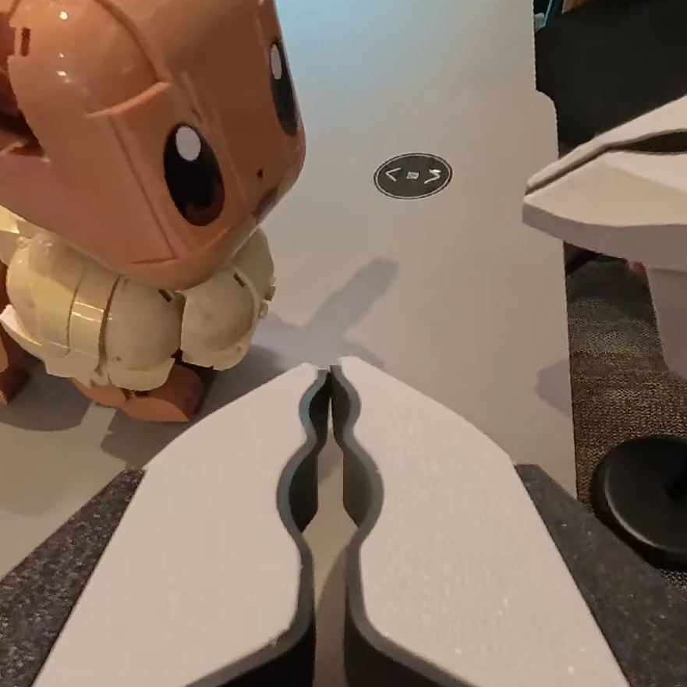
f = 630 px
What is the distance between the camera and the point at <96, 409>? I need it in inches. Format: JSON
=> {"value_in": 9}
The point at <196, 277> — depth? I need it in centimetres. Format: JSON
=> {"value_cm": 14}
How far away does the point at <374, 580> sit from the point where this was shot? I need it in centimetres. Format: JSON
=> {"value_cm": 7}
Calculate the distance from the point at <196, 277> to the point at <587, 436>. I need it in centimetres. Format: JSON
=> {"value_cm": 111}
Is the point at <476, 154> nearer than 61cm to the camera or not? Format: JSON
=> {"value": true}
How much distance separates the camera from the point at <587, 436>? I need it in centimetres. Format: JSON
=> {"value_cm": 113}
